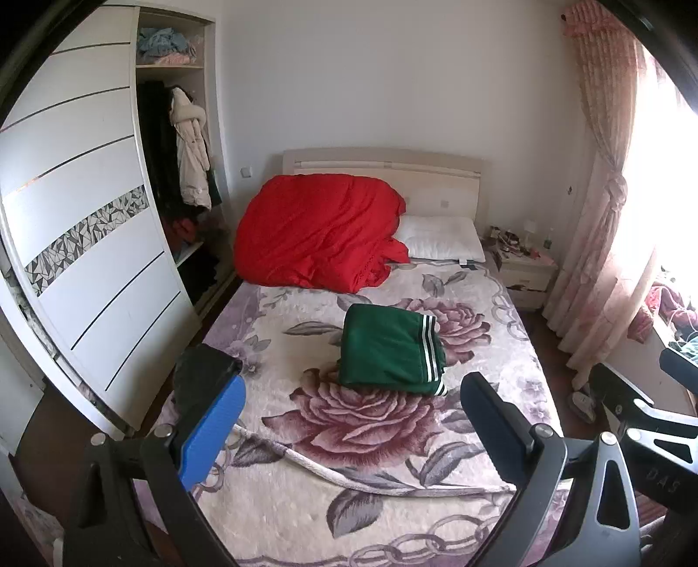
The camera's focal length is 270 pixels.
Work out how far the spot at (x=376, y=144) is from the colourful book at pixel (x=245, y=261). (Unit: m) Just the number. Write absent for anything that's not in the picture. absent
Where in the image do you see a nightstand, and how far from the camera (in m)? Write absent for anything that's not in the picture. (x=526, y=271), 1.5 meters
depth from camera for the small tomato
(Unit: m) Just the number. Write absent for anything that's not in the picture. absent
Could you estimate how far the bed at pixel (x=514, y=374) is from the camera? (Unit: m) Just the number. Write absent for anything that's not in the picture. 0.8
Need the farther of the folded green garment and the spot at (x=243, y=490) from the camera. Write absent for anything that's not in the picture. folded green garment
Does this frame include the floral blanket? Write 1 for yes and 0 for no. 1
